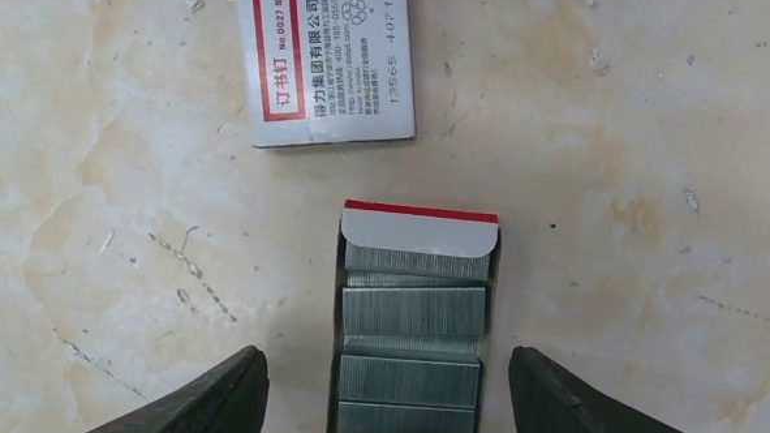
the small box at <322, 9> left-right relation to gripper: Left
end effector to the small box at <322, 9> axial: 5.4 cm
